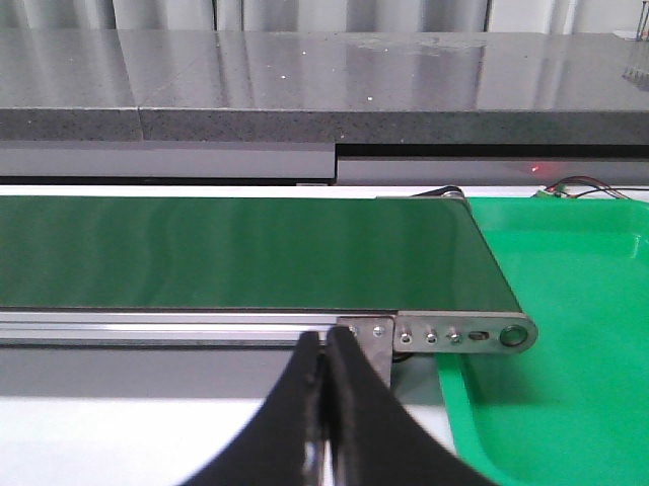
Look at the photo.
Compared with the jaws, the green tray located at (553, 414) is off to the right.
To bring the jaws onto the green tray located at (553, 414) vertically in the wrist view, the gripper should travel 0.140 m down.
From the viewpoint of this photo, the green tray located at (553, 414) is 0.305 m away.
